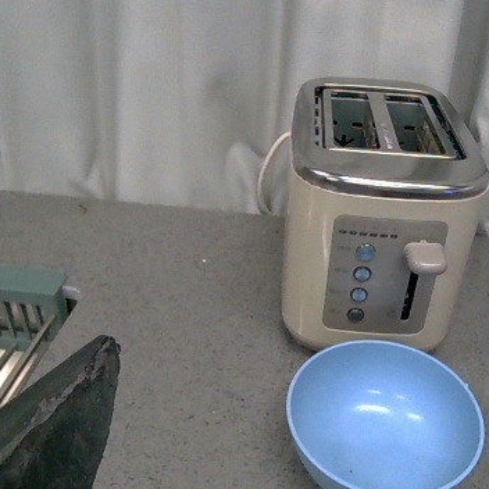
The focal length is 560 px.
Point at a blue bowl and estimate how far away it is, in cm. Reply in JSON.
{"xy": [385, 424], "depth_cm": 43.4}
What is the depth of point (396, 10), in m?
0.542
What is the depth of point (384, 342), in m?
0.438
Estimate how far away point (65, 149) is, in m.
0.664
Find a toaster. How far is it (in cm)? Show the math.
Location: (389, 177)
Endpoints: (286, 210), (477, 222)
Apparent size = sqrt((477 - 286)^2 + (222 - 210)^2) = 191 px
Physical size ≈ 14.5 cm
Distance from the camera = focal length * physical size / apparent size = 560 * 14.5 / 191 = 42.5 cm
